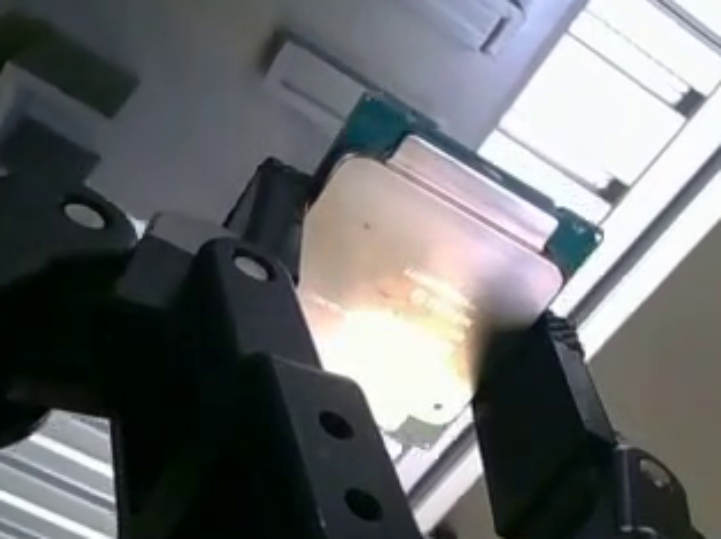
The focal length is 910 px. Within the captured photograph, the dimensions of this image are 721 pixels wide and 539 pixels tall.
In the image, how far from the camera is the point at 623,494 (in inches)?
4.29

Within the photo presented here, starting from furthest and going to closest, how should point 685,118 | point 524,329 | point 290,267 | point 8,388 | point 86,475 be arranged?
point 86,475
point 685,118
point 524,329
point 290,267
point 8,388

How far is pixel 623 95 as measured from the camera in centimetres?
31.0

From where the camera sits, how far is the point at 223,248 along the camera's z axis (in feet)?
0.361

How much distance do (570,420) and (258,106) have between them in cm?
20.4

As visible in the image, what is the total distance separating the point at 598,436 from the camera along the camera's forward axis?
123mm

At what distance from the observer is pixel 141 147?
315mm

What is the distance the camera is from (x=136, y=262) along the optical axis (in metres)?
0.107

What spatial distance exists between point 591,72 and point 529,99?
0.073 feet

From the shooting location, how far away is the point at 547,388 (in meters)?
0.137

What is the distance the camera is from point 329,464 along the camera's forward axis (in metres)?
0.079

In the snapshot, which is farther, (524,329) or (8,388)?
(524,329)

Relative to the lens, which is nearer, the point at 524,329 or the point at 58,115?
the point at 524,329

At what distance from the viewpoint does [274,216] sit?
132 mm

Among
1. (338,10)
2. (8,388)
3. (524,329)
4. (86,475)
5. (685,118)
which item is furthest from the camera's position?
(86,475)

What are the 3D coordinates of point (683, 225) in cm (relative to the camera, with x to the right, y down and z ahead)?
(11.8, -1.6, 33.1)

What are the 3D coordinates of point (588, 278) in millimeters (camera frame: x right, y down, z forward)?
(88, 4, 347)

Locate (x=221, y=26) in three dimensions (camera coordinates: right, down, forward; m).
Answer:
(-0.044, -0.077, 0.294)

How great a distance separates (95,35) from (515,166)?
148mm

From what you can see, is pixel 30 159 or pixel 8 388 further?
pixel 30 159

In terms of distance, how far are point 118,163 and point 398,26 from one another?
10.7 centimetres
